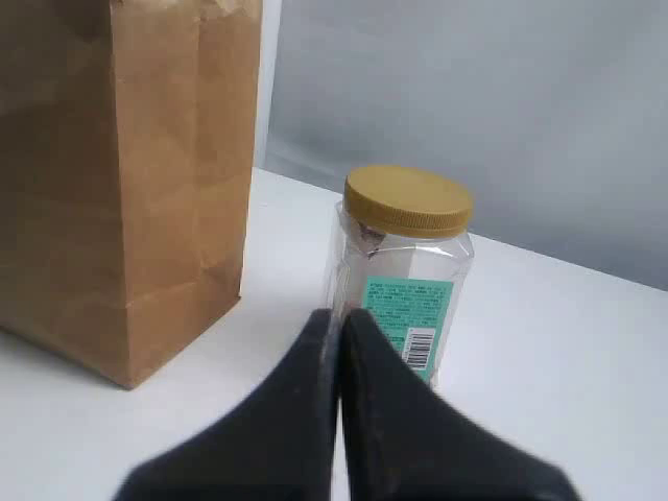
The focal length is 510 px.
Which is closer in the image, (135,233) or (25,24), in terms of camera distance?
(25,24)

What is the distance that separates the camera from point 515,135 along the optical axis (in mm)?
759

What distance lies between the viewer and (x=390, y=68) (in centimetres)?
81.2

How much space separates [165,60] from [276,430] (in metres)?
0.285

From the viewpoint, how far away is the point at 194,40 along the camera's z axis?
32.1 centimetres

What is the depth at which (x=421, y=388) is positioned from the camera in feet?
0.267

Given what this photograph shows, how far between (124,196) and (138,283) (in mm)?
69

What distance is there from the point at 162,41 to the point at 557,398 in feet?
1.337

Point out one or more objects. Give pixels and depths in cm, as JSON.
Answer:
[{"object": "bag", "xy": [126, 177], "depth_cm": 30.4}, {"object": "jar", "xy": [402, 273], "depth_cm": 34.6}]

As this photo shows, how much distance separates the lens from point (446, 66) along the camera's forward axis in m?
0.772

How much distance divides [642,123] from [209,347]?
2.021ft

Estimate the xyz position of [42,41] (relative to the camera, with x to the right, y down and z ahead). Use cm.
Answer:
(-15.6, -10.2, 27.9)

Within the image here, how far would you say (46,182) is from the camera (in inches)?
12.72

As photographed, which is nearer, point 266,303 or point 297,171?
point 266,303

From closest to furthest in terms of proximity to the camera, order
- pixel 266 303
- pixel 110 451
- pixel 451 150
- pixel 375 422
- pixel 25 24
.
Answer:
pixel 375 422, pixel 25 24, pixel 110 451, pixel 266 303, pixel 451 150

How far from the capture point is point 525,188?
0.777 m

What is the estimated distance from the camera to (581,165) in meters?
0.731

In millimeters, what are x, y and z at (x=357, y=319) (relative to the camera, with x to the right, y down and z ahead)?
(5, 19, 110)
